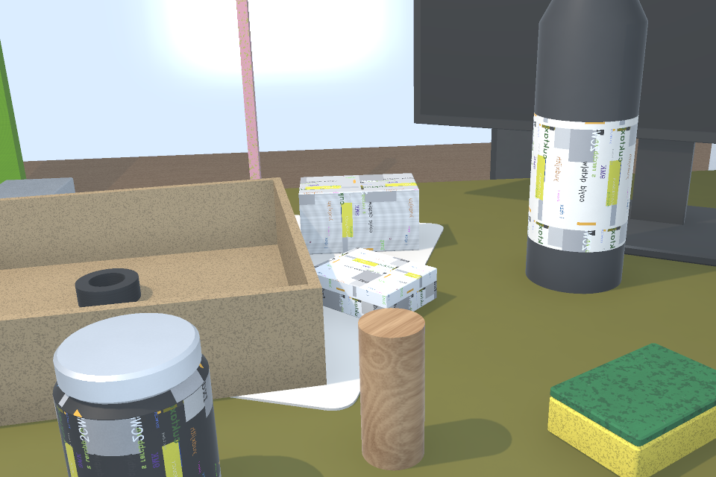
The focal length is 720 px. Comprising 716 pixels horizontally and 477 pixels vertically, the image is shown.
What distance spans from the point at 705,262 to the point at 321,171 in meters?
3.919

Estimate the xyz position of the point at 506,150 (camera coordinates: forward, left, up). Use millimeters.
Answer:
(3257, -665, 397)

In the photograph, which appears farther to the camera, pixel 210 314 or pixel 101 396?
pixel 210 314

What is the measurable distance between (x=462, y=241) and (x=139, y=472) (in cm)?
50.8

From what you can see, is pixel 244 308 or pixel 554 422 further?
pixel 244 308

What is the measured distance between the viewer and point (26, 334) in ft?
1.505

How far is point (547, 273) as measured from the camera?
660 millimetres

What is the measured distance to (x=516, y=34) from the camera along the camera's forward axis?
798 mm

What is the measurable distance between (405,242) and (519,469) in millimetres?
362

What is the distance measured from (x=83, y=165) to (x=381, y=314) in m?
4.843

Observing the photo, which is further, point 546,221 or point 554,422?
point 546,221

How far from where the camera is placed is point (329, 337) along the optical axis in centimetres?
58.1

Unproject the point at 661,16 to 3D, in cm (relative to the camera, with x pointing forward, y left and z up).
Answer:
(72.6, -30.5, 22.3)

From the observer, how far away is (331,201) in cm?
73.9

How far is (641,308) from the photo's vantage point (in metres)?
0.620

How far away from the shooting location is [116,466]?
13.38 inches

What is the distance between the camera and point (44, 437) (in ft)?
1.528
